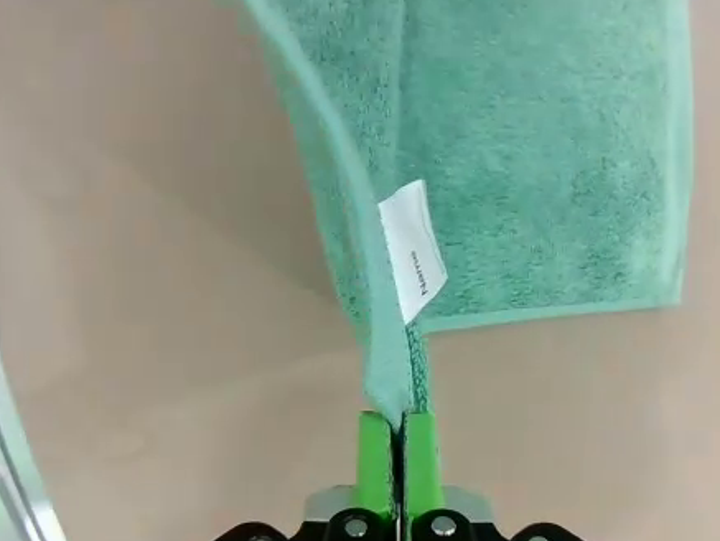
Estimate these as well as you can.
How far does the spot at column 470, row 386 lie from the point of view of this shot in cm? Close to 31.7 centimetres.
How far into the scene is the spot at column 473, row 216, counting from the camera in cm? Maybe 29.1 centimetres.
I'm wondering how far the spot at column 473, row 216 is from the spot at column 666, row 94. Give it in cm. Around 13.3 centimetres.
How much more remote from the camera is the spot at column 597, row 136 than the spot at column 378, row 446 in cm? Depth difference is 16.1 centimetres.
